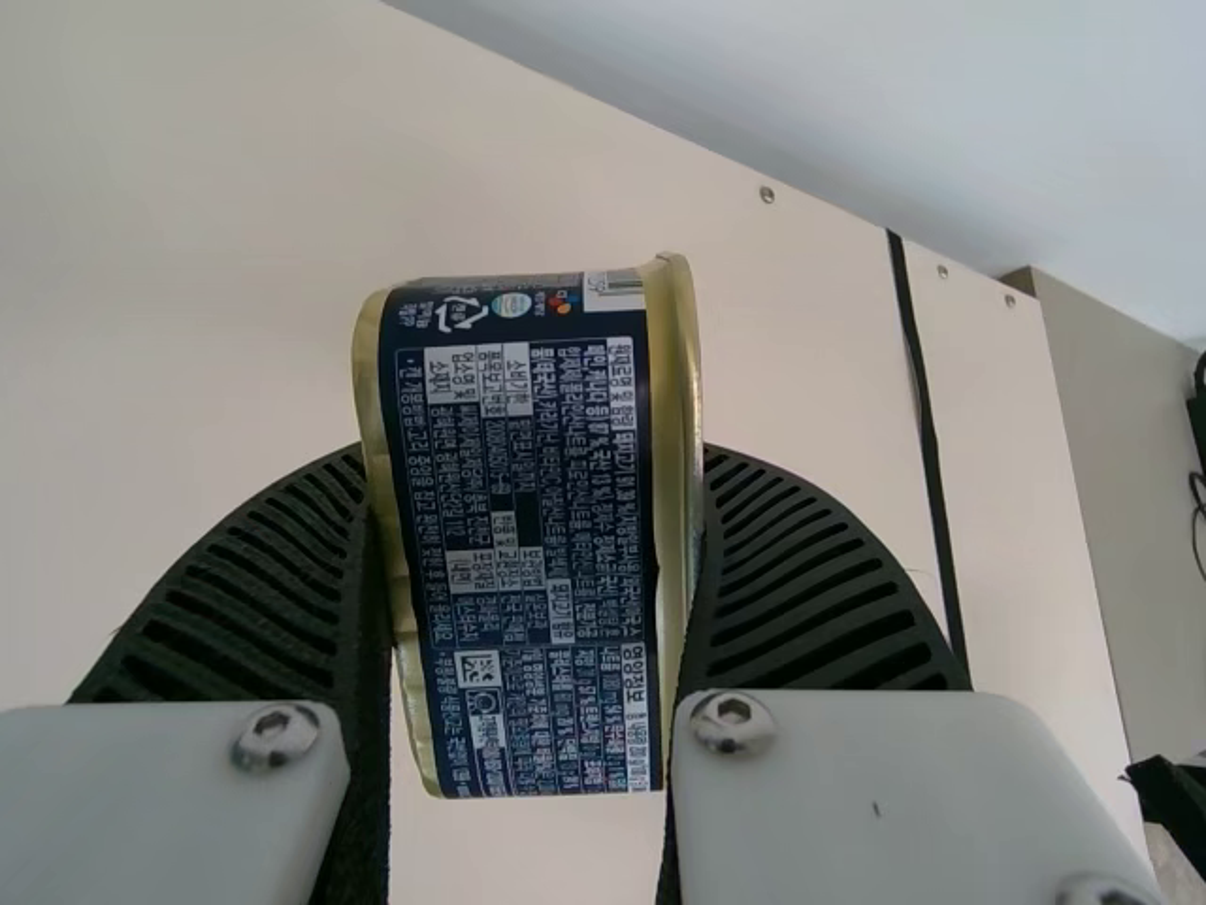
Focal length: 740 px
Question: Placing a thin print of this photo face up on a lightbox and looking down, which side would the black strip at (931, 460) appear on: right or left?
Answer: right

Question: If the black strip is the target, which direction of camera turn would correct the aim, right or left?
Answer: right

